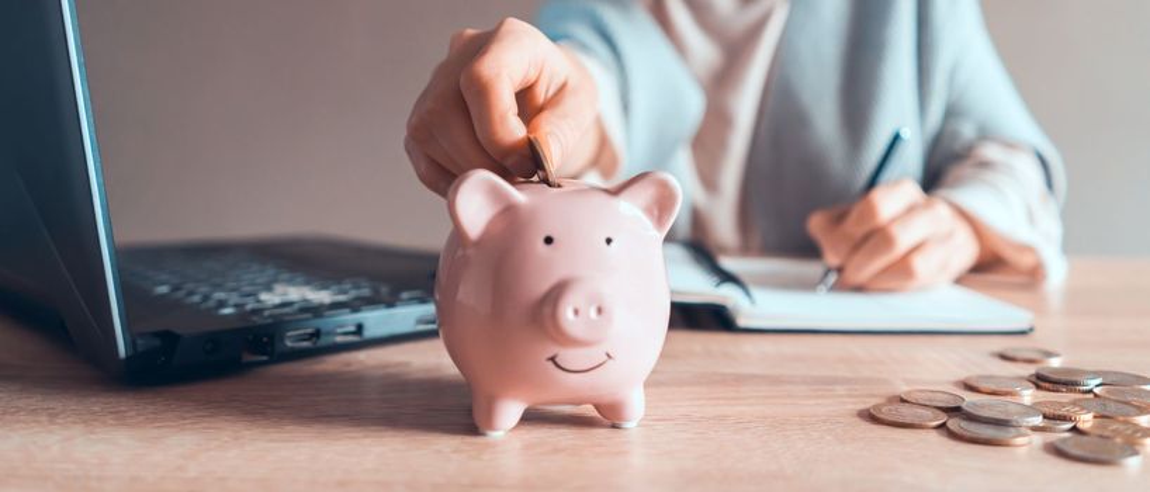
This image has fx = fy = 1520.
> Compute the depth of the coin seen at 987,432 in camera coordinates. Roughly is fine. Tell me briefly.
Roughly 50 centimeters.
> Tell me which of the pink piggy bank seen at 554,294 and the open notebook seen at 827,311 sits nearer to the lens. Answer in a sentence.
It's the pink piggy bank.
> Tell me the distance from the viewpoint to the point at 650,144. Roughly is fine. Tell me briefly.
Roughly 100 centimeters from the viewpoint.
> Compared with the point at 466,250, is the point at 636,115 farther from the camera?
yes
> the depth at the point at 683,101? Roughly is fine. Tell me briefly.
Maybe 100 centimeters.
